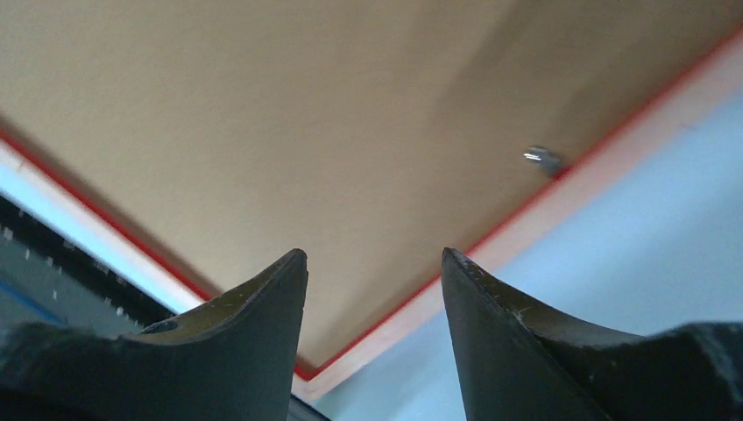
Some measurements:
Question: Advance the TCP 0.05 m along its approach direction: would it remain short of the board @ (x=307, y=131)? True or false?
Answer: True.

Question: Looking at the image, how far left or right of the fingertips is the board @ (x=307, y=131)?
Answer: 36 mm to the left, more or less.

